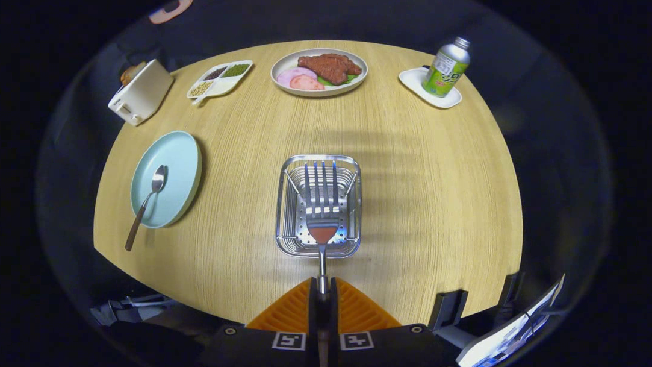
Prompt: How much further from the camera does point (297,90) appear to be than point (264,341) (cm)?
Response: I'd say 27.0 cm.

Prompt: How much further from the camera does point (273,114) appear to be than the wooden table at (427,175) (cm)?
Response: I'd say 4.9 cm.

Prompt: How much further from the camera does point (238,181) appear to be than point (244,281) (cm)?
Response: I'd say 5.3 cm.

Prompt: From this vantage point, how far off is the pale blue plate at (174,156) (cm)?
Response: Estimated at 30.8 cm.

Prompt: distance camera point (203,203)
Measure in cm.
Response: 28.5 cm or so.

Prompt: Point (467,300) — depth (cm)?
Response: 21.0 cm from the camera.

